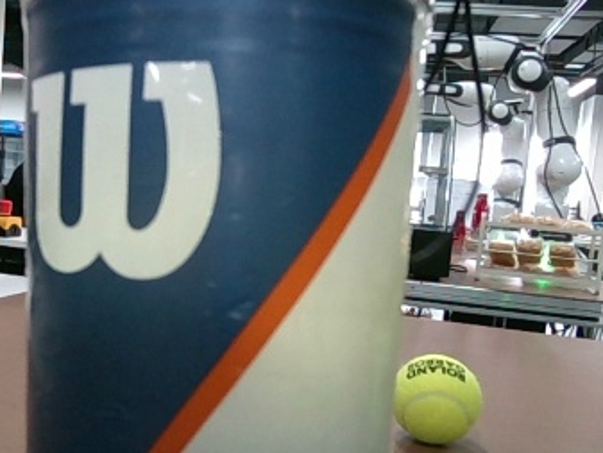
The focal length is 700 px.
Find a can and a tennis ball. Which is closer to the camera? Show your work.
Can: pixel (222, 104), depth ≈ 9.0 cm
Tennis ball: pixel (437, 387), depth ≈ 50.7 cm
Depths: 9.0 < 50.7
Answer: can
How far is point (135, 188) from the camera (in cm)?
9.3
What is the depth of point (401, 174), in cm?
10.4
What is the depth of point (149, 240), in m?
0.09
